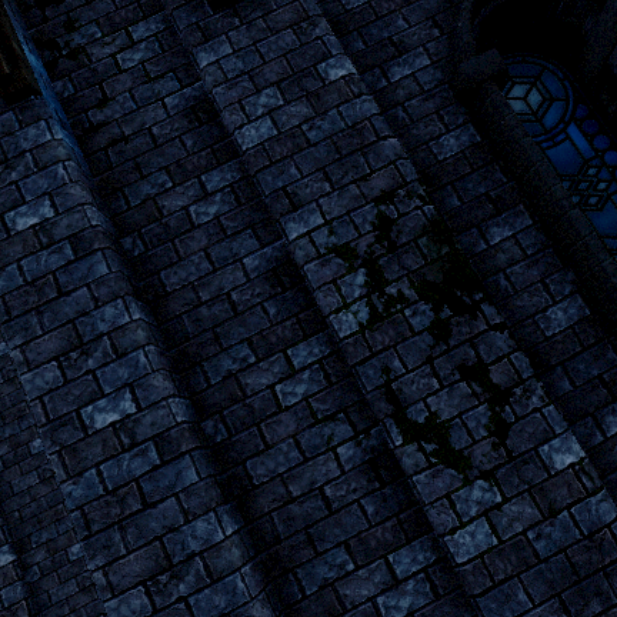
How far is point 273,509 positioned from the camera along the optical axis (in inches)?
114

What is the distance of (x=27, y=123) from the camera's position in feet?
12.1

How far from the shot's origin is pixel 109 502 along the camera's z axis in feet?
9.18

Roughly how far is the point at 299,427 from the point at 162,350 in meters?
1.06

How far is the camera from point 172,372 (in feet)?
10.4

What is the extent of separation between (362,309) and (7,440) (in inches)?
236

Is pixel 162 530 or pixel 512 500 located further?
pixel 162 530

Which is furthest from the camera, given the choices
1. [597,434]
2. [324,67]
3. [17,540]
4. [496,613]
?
[17,540]

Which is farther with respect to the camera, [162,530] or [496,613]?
[162,530]

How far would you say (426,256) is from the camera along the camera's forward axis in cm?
292

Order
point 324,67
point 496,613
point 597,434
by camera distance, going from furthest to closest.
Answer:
point 324,67, point 597,434, point 496,613

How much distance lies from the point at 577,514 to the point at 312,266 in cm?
219

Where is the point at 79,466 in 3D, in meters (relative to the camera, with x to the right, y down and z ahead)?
(-1.37, 0.98, 2.89)

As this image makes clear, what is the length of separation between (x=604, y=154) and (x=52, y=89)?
4.47 m

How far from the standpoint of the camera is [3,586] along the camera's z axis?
19.5ft

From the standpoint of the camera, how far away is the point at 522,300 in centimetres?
301

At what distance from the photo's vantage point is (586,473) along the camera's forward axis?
2373mm

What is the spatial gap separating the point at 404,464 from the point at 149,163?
9.58 feet

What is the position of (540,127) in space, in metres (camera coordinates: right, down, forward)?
(1.99, -1.52, 3.85)

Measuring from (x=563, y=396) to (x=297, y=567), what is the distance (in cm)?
205

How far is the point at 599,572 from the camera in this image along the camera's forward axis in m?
2.21

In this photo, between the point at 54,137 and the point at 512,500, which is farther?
the point at 54,137

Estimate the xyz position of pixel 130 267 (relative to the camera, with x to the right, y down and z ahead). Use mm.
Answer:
(-1242, -263, 3531)
